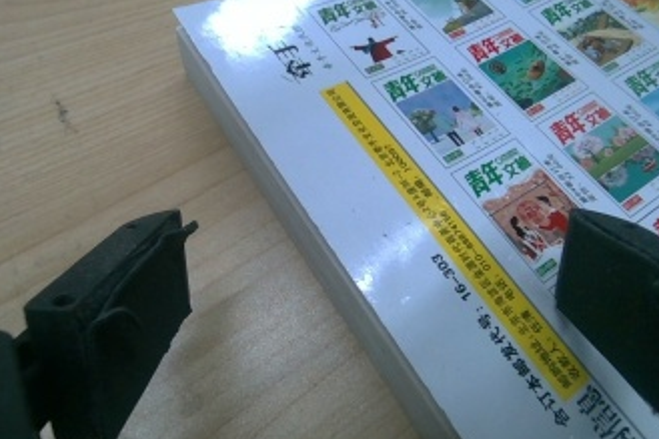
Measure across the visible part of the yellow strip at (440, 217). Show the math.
Physical span ≈ 9.4 cm
Edge pixels: (335, 85), (578, 390)
Span in pixels = √((578 − 335)² + (390 − 85)²) = 390 px
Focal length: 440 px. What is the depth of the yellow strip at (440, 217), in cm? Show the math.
Distance from the camera = focal length × physical span / span in pixels = 440 × 9.4 / 390 = 10.6 cm
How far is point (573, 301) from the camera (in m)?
0.085
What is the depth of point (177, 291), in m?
0.085
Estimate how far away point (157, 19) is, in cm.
16.4
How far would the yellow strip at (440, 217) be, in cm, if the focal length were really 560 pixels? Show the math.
Distance from the camera = focal length × physical span / span in pixels = 560 × 9.4 / 390 = 13.5 cm
